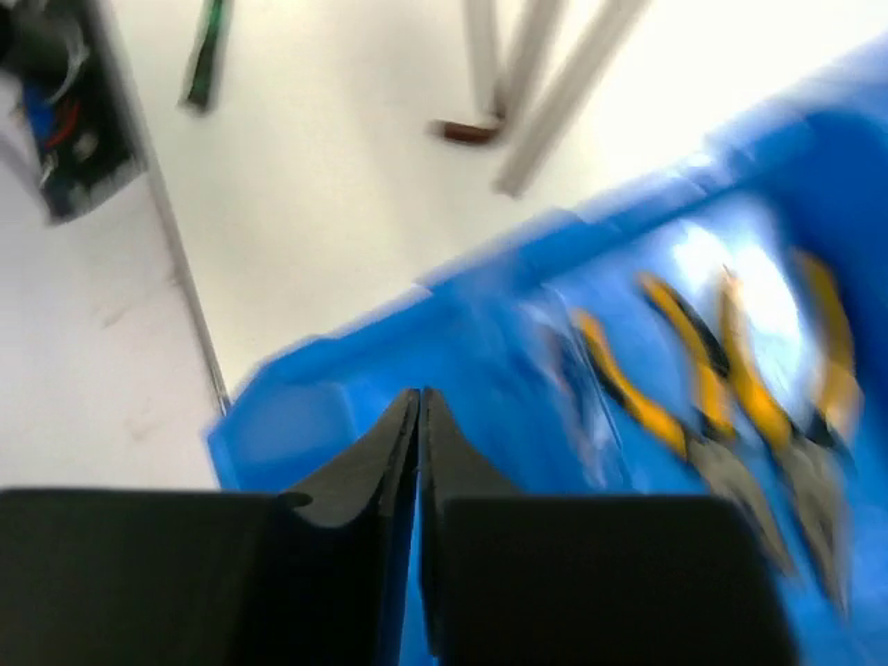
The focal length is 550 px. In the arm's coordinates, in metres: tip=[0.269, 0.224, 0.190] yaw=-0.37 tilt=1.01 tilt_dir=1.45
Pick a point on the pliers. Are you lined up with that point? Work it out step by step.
Pliers: at (708, 450)
Spot straight below the gripper: (488, 396)
Offset right in the picture: about 0.086 m
Offset up in the picture: about -0.027 m
Picture right, in the arm's axes = (cos(yaw), sin(yaw)) = (cos(-0.37), sin(-0.37)) = (0.932, -0.362)
Picture up, in the arm's axes = (-sin(yaw), cos(yaw)) = (0.362, 0.932)
Move = offset right * picture right + offset up * picture up = 0.086 * (0.932, -0.362) + (-0.027) * (0.362, 0.932) = (0.070, -0.056) m
Goal = tip + move = (0.269, 0.224) + (0.070, -0.056) = (0.339, 0.168) m
Distance to move = sqrt(0.070^2 + (-0.056)^2) = 0.090 m
Lined up (within 0.02 m)? 0.090 >= 0.02, so no
